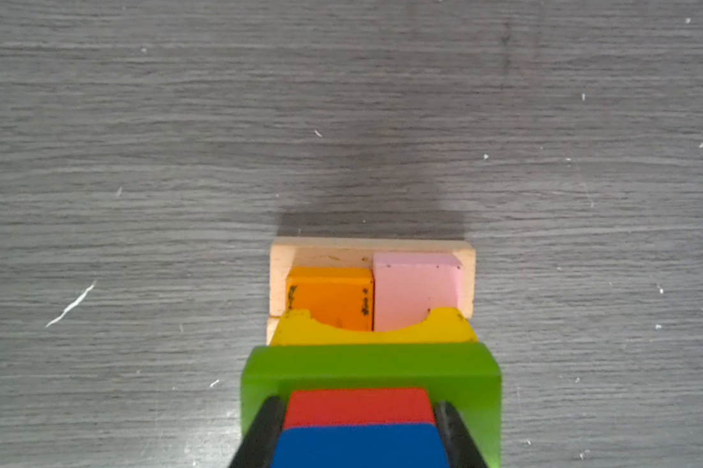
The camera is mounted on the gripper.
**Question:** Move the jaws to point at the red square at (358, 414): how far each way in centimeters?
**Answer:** left: 0.2cm, up: 1.0cm

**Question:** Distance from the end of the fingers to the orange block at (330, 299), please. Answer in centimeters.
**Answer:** roughly 5.0cm

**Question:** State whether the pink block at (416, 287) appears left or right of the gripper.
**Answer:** right

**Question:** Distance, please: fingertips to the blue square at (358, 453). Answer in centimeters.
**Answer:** roughly 2.0cm

